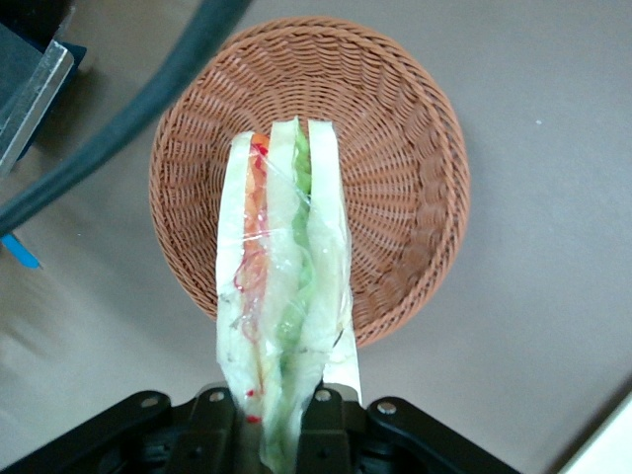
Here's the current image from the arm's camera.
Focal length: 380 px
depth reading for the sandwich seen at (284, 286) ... 4.9 inches.
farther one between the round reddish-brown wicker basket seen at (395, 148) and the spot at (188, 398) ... The spot at (188, 398).
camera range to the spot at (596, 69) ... 12.1 inches.
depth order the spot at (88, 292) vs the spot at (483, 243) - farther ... The spot at (88, 292).
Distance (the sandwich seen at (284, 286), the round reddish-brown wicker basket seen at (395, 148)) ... 10.1 inches.
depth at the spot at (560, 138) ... 12.6 inches.
